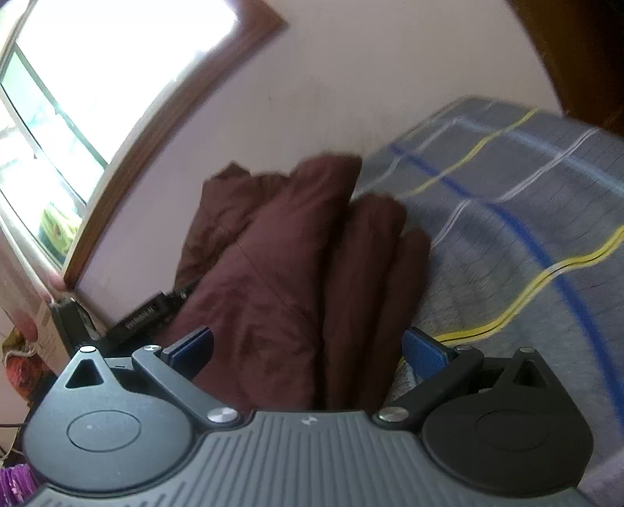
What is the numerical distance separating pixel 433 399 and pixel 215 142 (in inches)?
24.33

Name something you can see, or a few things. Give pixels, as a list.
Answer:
- garment (295, 254)

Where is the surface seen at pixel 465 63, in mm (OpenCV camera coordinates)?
(318, -446, 443)

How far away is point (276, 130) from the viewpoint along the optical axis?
1.758ft

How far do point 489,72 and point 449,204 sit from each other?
1.636 ft

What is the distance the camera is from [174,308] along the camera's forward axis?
0.25 m

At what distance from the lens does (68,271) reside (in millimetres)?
737

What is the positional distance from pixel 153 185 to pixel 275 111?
0.33 m

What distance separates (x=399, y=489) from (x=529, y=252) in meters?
0.17

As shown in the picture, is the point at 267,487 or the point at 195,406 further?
the point at 195,406

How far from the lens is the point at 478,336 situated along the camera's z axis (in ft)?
0.47

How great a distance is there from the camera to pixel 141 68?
1.602 feet

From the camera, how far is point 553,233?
0.463ft

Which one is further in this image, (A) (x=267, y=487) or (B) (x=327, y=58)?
(B) (x=327, y=58)

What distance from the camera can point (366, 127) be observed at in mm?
532

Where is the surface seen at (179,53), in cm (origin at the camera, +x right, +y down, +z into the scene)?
(-31.6, -50.5, 47.6)

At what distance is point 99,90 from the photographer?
1.652ft

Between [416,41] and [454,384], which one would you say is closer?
[454,384]
